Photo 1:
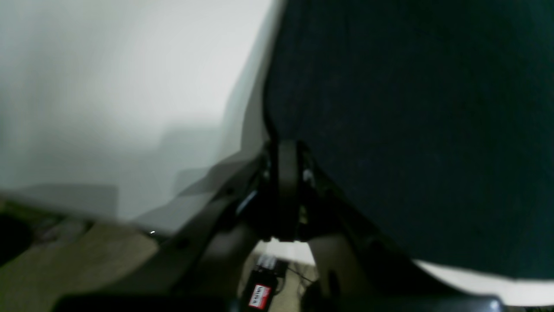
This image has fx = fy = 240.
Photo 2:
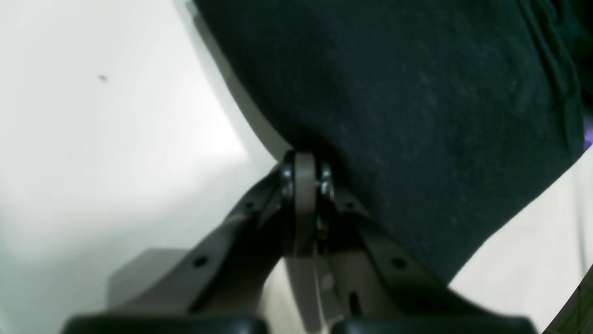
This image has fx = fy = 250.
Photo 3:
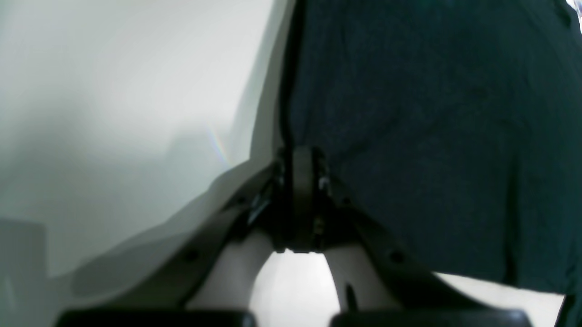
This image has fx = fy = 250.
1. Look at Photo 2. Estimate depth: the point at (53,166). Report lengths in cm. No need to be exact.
9
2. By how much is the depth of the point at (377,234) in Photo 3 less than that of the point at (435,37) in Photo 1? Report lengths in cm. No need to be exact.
9
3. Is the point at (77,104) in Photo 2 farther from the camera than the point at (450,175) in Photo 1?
no
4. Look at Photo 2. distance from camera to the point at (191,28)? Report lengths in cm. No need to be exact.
10
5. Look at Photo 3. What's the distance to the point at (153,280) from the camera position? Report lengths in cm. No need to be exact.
5
